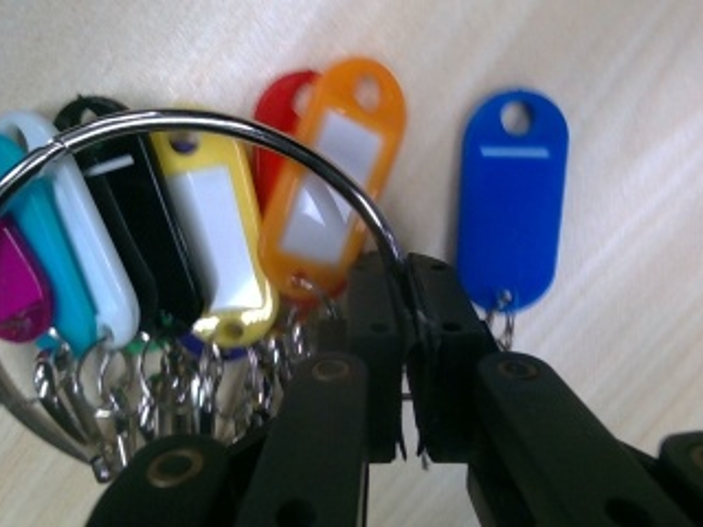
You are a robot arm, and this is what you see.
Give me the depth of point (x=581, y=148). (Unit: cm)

~10.1 centimetres

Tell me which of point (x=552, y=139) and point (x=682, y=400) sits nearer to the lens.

point (x=552, y=139)

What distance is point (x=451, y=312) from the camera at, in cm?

~7.5 centimetres

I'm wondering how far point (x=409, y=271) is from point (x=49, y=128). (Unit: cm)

~6.9 centimetres

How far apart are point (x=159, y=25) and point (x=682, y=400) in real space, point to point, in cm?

~14.9 centimetres

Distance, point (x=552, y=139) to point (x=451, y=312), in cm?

~4.5 centimetres

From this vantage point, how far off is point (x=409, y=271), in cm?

~8.4 centimetres

